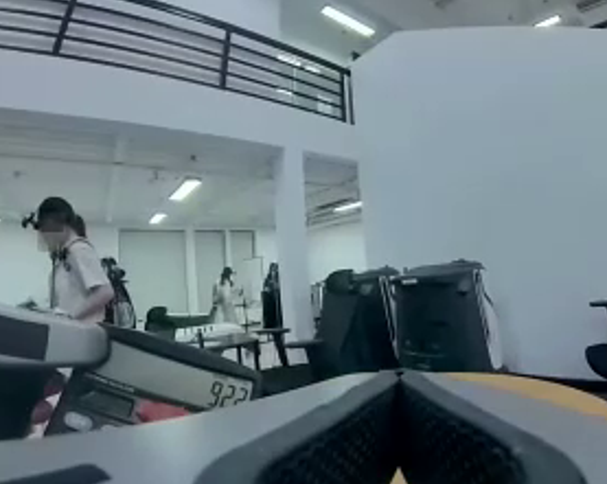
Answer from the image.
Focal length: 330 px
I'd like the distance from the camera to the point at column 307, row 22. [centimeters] 521.3 centimeters
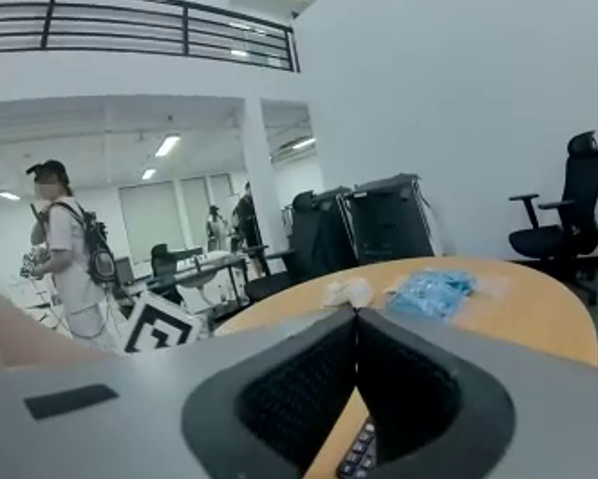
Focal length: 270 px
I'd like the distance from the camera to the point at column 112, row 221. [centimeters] 588.6 centimeters
